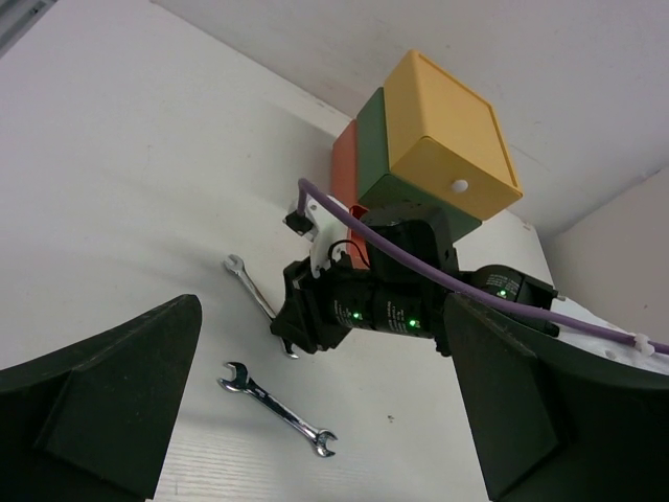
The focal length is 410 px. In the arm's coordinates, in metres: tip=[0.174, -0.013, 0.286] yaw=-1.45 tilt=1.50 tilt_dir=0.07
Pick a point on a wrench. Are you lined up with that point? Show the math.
Wrench: at (240, 384)
Spot straight below the gripper: (151, 439)
Error right in the image ≈ 0.076 m
Error up in the image ≈ 0.062 m
Image right, in the arm's axes = (cos(yaw), sin(yaw)) = (cos(-1.45), sin(-1.45)) = (0.121, -0.993)
Image up, in the arm's axes = (-sin(yaw), cos(yaw)) = (0.993, 0.121)
Move = error right * image right + error up * image up = 0.076 * (0.121, -0.993) + 0.062 * (0.993, 0.121) = (0.071, -0.068) m
Target = tip + move = (0.174, -0.013) + (0.071, -0.068) = (0.245, -0.081) m
Length of the move = sqrt(0.071^2 + (-0.068)^2) = 0.098 m
Lined up (within 0.02 m)? 0.098 >= 0.02, so no
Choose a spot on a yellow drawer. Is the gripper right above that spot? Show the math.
Yellow drawer: at (446, 146)
Spot straight below the gripper: (151, 439)
Error right in the image ≈ 0.224 m
Error up in the image ≈ 0.317 m
Image right, in the arm's axes = (cos(yaw), sin(yaw)) = (cos(-1.45), sin(-1.45)) = (0.121, -0.993)
Image up, in the arm's axes = (-sin(yaw), cos(yaw)) = (0.993, 0.121)
Move = error right * image right + error up * image up = 0.224 * (0.121, -0.993) + 0.317 * (0.993, 0.121) = (0.342, -0.184) m
Target = tip + move = (0.174, -0.013) + (0.342, -0.184) = (0.516, -0.197) m
Length of the move = sqrt(0.342^2 + (-0.184)^2) = 0.388 m
Lined up (within 0.02 m)? 0.388 >= 0.02, so no
